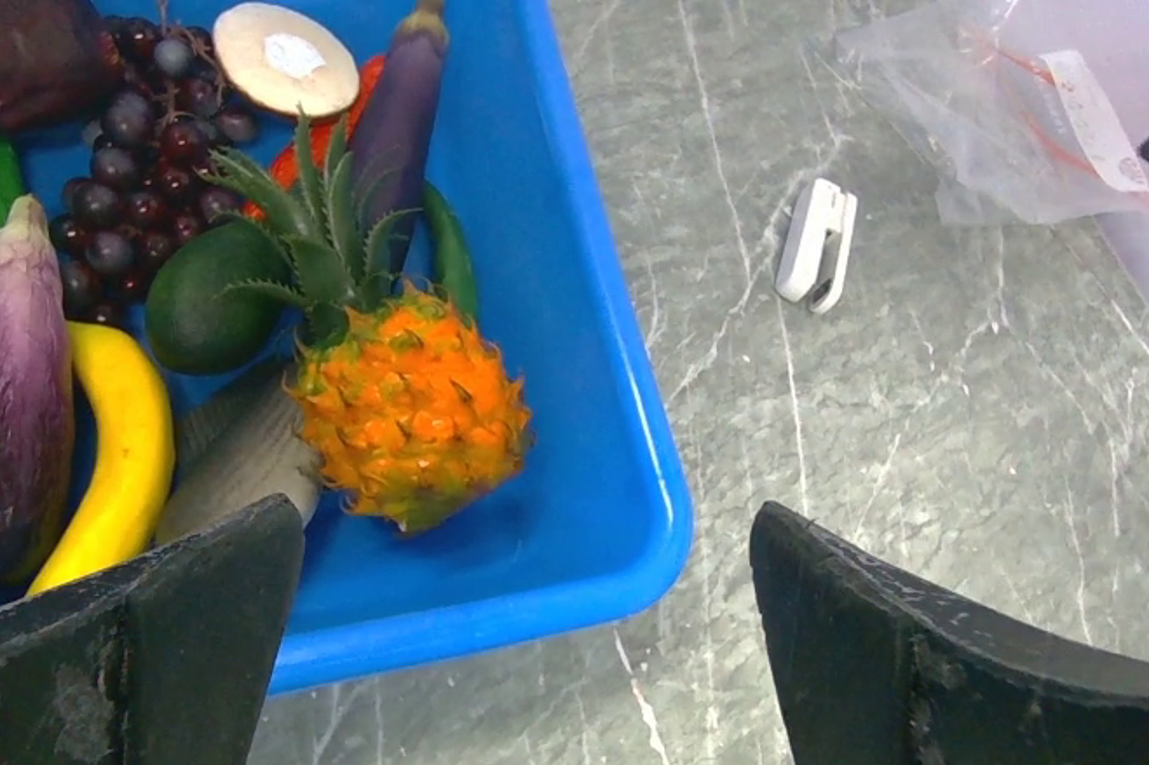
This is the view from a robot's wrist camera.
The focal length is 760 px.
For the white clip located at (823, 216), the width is 4.4 cm.
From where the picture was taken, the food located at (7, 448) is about 29.5 cm away.
